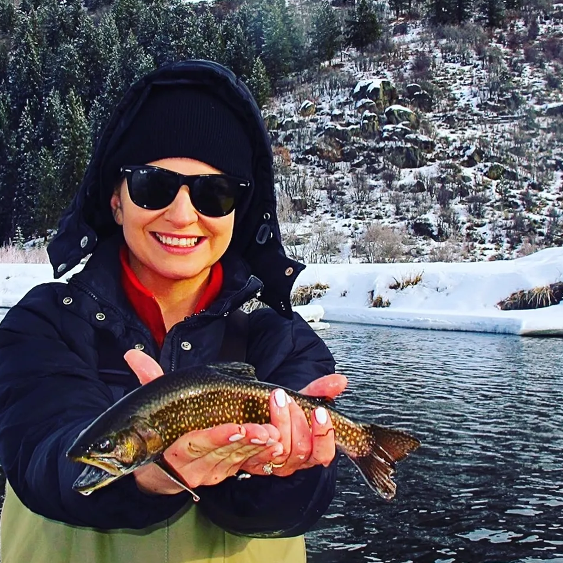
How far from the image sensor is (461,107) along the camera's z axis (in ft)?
161

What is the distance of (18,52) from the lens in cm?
5513

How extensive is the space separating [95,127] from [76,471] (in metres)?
49.6

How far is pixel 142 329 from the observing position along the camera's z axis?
2417 mm

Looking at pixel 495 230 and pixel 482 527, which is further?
pixel 495 230

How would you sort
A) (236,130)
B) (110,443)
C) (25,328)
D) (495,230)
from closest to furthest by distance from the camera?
(110,443) → (25,328) → (236,130) → (495,230)

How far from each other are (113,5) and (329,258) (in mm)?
45649

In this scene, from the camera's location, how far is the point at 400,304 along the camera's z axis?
20.6m

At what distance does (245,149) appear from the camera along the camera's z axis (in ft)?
8.93

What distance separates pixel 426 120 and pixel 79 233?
156 ft

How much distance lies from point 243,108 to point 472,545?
162 inches

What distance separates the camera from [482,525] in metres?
5.51

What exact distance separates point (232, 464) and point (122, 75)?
174 feet

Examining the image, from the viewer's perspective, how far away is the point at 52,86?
52.8 metres

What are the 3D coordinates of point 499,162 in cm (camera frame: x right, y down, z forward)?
(1455, -798, 4349)

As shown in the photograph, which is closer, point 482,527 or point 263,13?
point 482,527

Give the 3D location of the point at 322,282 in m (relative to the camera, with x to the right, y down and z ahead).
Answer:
(1.45, 0.04, 22.92)

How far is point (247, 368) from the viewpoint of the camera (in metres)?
2.07

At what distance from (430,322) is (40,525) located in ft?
53.1

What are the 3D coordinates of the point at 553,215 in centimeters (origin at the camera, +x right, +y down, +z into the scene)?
(1601, -392, 3832)

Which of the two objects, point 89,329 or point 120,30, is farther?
point 120,30

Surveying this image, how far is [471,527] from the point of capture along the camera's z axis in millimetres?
5457

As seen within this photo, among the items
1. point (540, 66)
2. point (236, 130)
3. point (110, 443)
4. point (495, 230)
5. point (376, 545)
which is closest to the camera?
point (110, 443)
